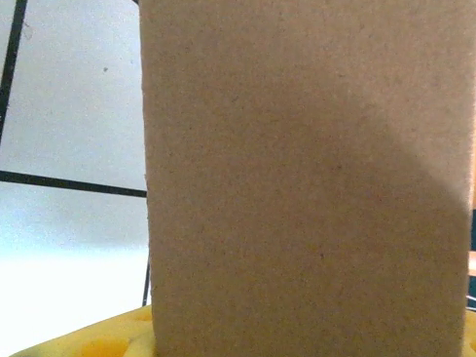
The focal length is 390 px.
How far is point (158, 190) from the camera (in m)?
0.062
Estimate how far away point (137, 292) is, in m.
0.219
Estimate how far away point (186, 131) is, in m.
0.060
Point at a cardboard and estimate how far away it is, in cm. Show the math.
Position in the image: (311, 67)
Edges: (147, 174), (470, 174)
Apparent size = 470 − 147 = 323 px
Actual size ≈ 5.1 cm
Depth = focal length × actual size / apparent size = 390 × 5.1 / 323 = 6.2 cm
